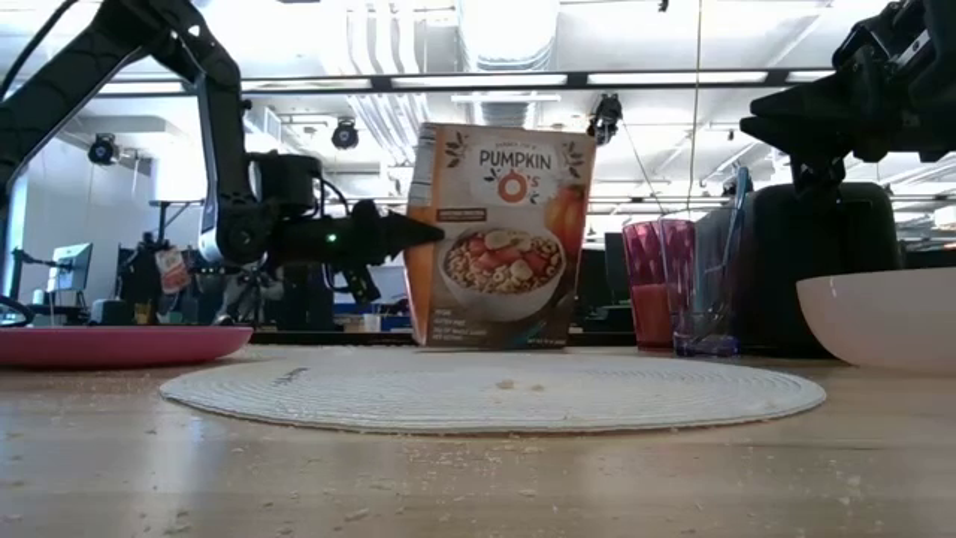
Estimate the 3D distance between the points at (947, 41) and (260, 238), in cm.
57.7
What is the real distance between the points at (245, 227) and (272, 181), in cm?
7.7
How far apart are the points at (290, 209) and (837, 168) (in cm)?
55.7
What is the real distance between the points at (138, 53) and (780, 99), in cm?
59.6
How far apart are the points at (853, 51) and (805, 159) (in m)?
0.097
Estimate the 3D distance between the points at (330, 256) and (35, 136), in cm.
27.9
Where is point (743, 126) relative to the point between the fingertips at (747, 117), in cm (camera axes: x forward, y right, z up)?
0.8, 0.1, -0.5
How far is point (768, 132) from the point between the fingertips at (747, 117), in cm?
2.3
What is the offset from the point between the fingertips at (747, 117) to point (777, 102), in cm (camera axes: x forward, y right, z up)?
-1.9, 1.3, 0.6
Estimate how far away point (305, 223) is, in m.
0.576
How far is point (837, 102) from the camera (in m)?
0.361
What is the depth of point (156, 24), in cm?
47.8
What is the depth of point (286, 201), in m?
0.567
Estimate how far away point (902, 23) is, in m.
0.327
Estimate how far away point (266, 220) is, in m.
0.536
